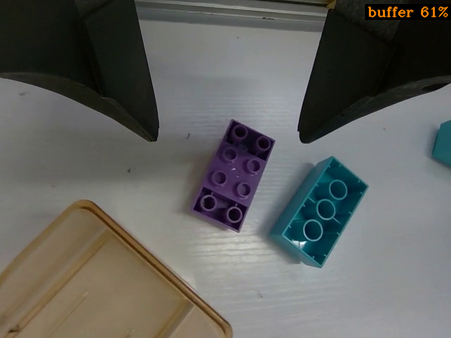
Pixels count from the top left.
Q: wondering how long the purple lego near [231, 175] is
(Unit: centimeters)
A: 6.2cm
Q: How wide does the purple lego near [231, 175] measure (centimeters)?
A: 3.2cm
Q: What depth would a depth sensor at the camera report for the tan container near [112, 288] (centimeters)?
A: 15.6cm
